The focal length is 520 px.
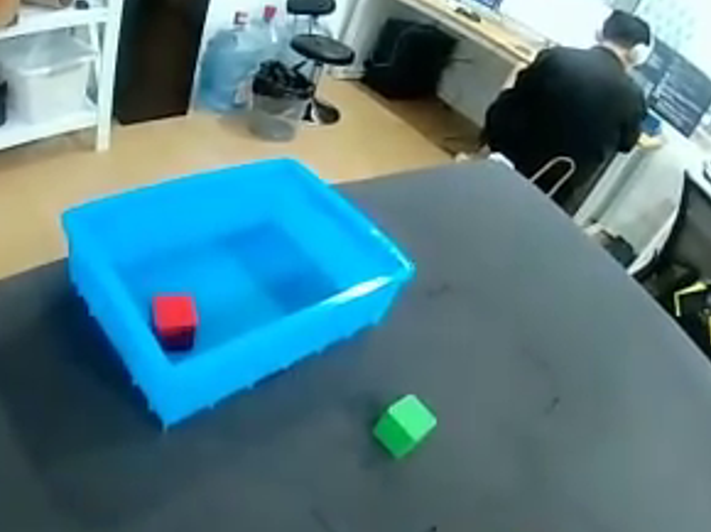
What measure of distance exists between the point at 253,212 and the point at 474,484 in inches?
12.19

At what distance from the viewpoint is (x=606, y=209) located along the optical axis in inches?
112.96

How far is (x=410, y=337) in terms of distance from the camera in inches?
18.08

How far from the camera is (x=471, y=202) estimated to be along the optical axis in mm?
707

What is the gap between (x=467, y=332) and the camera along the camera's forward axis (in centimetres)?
49.5

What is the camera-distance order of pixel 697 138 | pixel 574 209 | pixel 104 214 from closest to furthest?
pixel 104 214 < pixel 574 209 < pixel 697 138

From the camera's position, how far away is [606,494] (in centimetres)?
40.4

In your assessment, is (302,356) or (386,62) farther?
(386,62)

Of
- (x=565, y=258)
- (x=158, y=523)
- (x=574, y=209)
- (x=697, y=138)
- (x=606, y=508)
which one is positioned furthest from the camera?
(x=697, y=138)

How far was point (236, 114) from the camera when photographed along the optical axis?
2207 mm

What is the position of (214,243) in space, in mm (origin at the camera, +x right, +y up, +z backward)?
(-126, 22, -454)

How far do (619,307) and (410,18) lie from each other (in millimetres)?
2639

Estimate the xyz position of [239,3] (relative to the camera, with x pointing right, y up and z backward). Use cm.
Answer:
(-47.6, 119.8, -206.5)

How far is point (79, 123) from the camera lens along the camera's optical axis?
1.599 metres

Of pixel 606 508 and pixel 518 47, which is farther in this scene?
pixel 518 47

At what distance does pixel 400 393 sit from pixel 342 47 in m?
2.174

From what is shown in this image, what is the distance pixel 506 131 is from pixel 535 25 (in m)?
1.434

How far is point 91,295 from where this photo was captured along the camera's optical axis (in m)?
0.333

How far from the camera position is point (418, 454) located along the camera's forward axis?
1.205 feet

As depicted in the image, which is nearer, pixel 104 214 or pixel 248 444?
pixel 248 444

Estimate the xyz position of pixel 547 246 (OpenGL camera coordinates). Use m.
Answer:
(0.274, 0.036, -0.704)

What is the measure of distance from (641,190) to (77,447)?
312.3 centimetres

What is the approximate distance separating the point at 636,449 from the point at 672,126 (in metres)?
2.612
